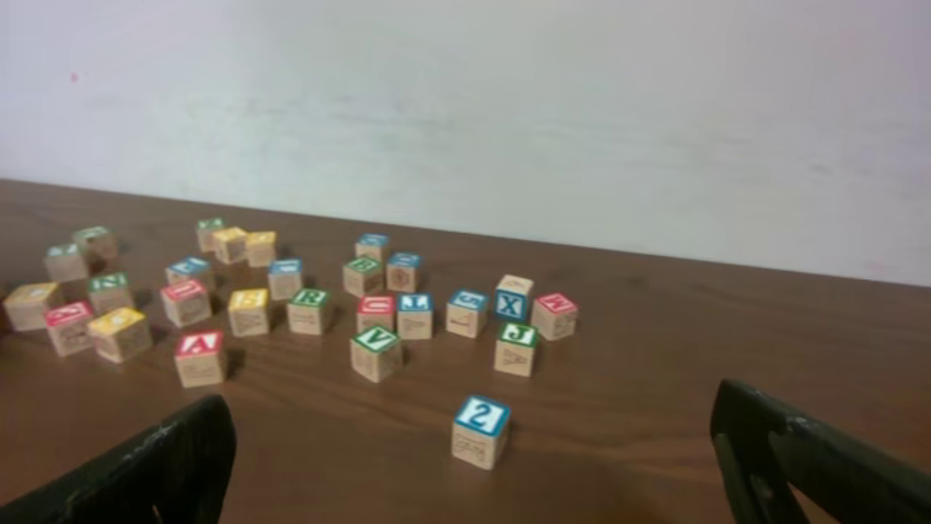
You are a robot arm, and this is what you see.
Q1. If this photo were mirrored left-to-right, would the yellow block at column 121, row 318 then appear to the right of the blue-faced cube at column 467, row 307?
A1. Yes

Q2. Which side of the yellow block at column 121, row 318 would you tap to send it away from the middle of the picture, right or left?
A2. Right

